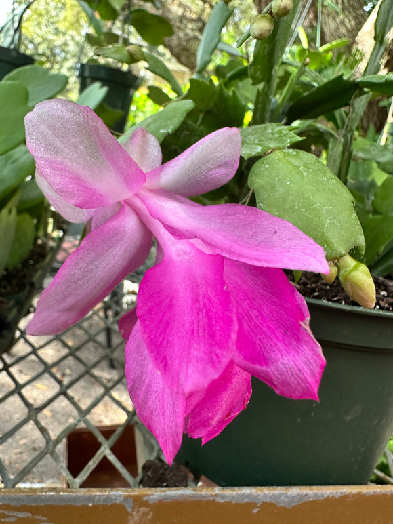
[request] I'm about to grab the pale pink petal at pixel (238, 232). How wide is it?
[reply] The breadth of the pale pink petal at pixel (238, 232) is about 12 millimetres.
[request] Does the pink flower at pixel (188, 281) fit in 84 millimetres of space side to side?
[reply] yes
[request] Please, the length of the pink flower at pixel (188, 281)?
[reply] The object referred to as the pink flower at pixel (188, 281) is roughly 82 millimetres long.
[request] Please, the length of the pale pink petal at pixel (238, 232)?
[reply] The longest measurement of the pale pink petal at pixel (238, 232) is around 41 millimetres.
